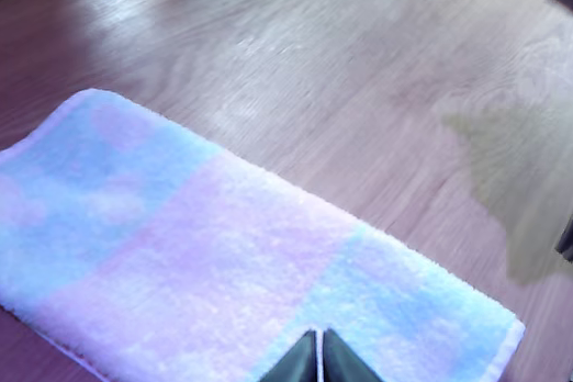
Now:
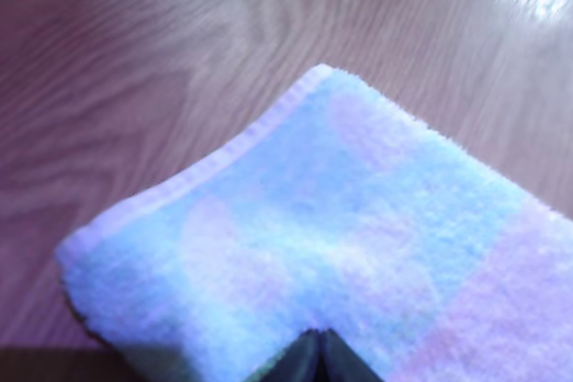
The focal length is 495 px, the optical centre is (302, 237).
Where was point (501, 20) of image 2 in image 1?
[347, 88]
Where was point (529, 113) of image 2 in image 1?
[339, 150]
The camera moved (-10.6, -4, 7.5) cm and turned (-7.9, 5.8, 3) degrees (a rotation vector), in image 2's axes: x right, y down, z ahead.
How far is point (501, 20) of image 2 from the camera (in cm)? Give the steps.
In image 1: (347, 88)
Lens distortion: small
With the camera's turn undone = (347, 88) rotated by (7.9, -5.8, -3) degrees = (288, 9)
Shift in x = 288 - 501 = -213 px
Pixels from centre = 288 - 302 = -14 px
Depth = (focal length * move right - pixels from centre * move ahead) / shift = (495 * (-10.6) - (-14) * 7.5) / (-213) = (-5247 - (-105)) / (-213) = -5142 / (-213) = 24.1 cm
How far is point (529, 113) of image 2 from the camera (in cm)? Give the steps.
In image 1: (339, 150)
Lens distortion: small
With the camera's turn undone = (339, 150) rotated by (7.9, -5.8, -3) degrees = (283, 77)
Shift in x = 283 - 529 = -246 px
Pixels from centre = 283 - 302 = -19 px
Depth = (focal length * move right - pixels from centre * move ahead) / shift = (495 * (-10.6) - (-19) * 7.5) / (-246) = (-5247 - (-142.5)) / (-246) = -5104.5 / (-246) = 20.8 cm
